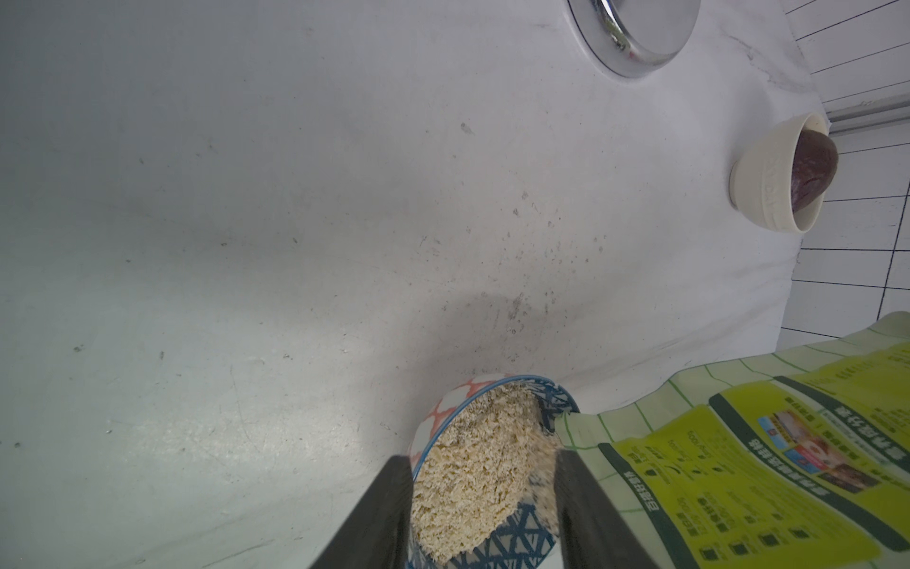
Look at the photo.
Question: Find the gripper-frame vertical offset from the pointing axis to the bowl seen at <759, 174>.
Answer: 3.6 cm up

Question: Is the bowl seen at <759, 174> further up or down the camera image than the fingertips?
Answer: up

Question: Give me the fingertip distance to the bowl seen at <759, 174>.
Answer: 40.4 cm

